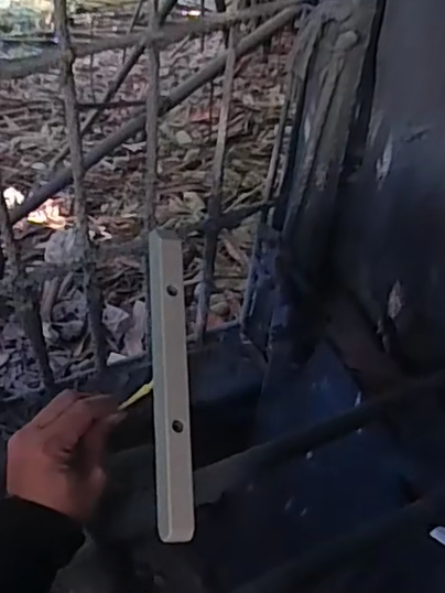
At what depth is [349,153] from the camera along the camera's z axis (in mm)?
942

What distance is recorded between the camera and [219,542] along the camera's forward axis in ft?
4.360

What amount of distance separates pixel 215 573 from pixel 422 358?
0.714 metres

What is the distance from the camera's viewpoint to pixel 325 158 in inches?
35.48

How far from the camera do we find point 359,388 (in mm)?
1065

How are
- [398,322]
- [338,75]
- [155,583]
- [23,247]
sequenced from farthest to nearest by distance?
1. [23,247]
2. [398,322]
3. [338,75]
4. [155,583]

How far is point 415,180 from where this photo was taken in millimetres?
851

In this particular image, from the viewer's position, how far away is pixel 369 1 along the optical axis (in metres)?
0.766

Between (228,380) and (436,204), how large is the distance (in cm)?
60.1

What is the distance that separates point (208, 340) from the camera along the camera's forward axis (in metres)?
1.300

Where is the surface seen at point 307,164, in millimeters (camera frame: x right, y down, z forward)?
(114, -174, 918)

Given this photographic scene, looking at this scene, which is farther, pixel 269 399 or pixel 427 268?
pixel 269 399

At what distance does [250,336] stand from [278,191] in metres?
0.353

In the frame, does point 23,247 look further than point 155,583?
Yes

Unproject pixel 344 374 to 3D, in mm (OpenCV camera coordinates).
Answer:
(204, 136, 1088)

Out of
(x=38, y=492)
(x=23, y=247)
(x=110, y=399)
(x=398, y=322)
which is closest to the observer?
(x=38, y=492)

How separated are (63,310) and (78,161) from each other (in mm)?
1531

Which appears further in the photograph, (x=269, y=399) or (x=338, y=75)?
(x=269, y=399)

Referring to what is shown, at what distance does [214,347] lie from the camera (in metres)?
1.299

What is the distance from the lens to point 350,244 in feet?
3.336

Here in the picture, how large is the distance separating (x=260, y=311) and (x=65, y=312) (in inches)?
45.37

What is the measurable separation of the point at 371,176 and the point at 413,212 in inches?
3.03

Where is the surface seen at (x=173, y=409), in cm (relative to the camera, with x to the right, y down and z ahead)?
(-2.9, 6.7, 36.5)
